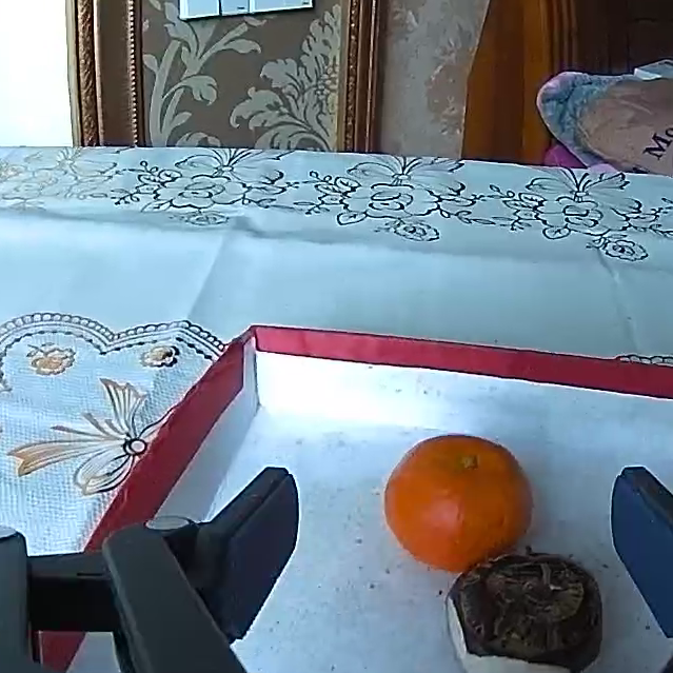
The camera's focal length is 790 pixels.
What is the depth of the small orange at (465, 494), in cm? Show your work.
True span: about 4.2 cm
Opposite edges: (390, 530), (521, 468)
Apparent span = sqrt((521 - 390)^2 + (530 - 468)^2) = 145 px
Distance from the camera = focal length * true span / apparent span = 790 * 4.2 / 145 = 22.9 cm
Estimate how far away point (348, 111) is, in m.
1.016
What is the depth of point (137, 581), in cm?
7.9
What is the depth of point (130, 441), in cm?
26.3
